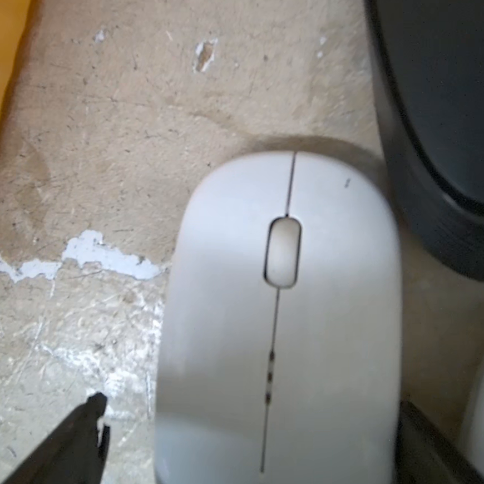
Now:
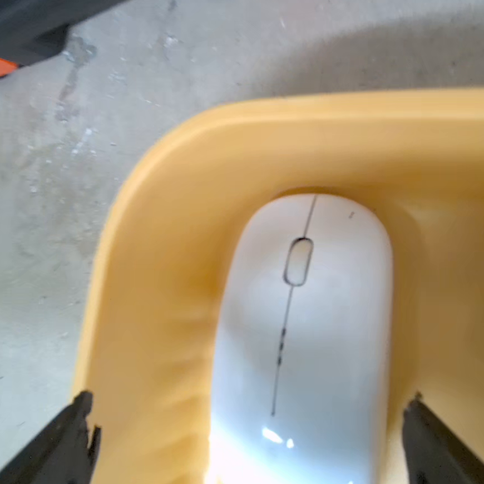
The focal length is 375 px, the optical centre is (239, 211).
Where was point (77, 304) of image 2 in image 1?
out of view
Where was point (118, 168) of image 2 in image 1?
out of view
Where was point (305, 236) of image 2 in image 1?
moved
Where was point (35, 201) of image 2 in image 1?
out of view
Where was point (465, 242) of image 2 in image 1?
out of view
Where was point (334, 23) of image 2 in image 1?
out of view
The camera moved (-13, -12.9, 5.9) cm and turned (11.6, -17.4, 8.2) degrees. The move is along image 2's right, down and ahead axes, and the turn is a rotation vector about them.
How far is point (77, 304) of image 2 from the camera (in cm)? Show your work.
Same point in image 1: out of view, so can't triangulate
Depth ≈ 22.4 cm
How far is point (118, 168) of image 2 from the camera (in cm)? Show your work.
Same point in image 1: out of view, so can't triangulate
Depth ≈ 22.0 cm
